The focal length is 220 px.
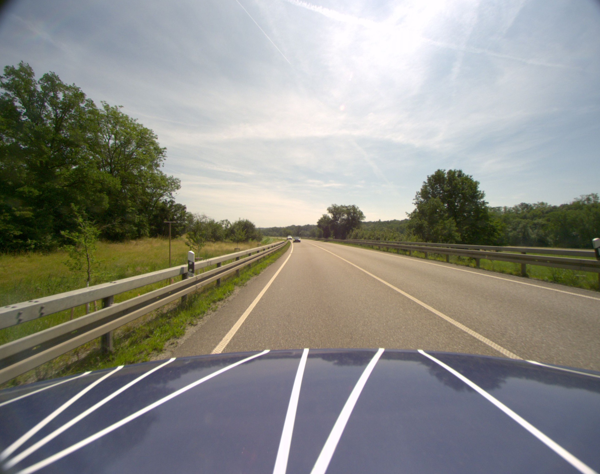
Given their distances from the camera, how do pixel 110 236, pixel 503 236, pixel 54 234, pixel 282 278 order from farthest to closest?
pixel 503 236
pixel 110 236
pixel 54 234
pixel 282 278

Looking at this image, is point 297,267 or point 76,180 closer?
point 297,267

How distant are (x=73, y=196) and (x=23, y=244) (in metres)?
6.44

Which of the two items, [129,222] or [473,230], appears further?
[473,230]

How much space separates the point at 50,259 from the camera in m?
22.2

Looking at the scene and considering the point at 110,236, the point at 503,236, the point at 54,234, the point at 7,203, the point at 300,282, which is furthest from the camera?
the point at 503,236

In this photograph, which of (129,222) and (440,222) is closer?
(440,222)

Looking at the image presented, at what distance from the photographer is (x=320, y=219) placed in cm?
6990

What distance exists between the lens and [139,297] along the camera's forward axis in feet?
12.0

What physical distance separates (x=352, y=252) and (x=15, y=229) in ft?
103

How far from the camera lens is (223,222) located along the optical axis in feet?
224

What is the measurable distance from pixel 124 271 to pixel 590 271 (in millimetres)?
25755

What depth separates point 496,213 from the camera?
41.8m

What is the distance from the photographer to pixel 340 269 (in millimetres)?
10715

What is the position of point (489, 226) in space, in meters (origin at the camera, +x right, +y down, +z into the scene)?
(39.00, -2.16, 44.35)

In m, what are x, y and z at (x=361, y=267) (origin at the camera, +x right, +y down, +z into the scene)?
(3.08, 1.53, 10.86)

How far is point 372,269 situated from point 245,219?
5682 centimetres

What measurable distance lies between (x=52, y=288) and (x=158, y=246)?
1979 cm

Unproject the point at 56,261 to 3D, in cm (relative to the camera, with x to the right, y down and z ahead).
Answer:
(-2331, 235, 2214)

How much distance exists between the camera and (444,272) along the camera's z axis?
878 cm

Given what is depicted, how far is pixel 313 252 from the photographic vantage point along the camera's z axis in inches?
859

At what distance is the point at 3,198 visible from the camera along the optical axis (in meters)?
21.9

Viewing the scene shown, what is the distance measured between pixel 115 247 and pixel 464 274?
128 ft
